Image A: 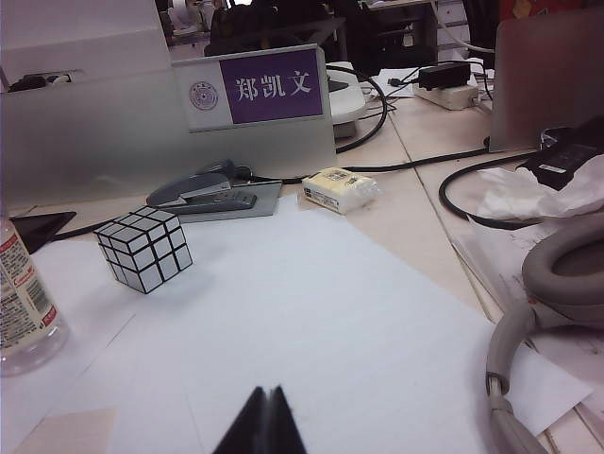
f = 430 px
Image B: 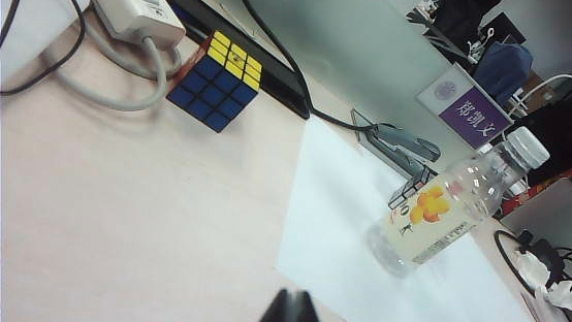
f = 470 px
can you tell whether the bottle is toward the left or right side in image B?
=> right
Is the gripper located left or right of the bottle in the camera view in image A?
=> right
